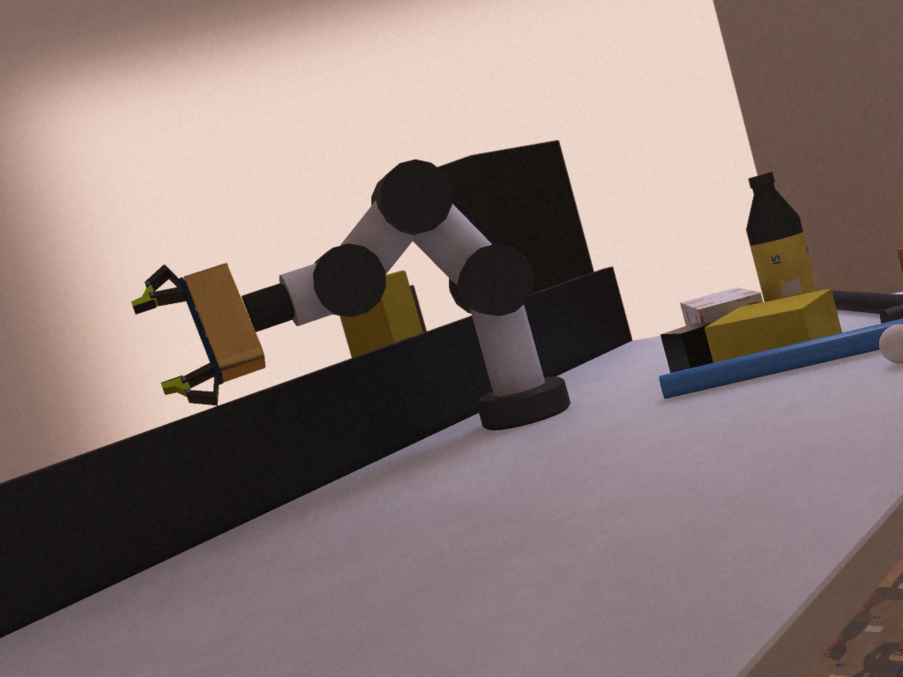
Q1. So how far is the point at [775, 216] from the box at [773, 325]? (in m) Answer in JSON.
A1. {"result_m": 0.19}

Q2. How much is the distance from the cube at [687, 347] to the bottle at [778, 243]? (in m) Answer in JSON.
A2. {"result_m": 0.18}

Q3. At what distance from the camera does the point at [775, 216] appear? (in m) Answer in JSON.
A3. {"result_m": 1.31}

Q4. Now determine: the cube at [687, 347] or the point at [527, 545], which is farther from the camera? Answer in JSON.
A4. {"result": "cube at [687, 347]"}

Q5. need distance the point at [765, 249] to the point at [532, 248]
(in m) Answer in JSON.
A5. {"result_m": 2.45}

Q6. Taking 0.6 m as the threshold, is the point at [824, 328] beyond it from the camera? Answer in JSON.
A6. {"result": true}

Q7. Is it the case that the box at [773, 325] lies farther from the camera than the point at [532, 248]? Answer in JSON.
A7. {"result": false}

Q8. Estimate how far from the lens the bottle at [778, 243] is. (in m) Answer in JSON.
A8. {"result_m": 1.30}

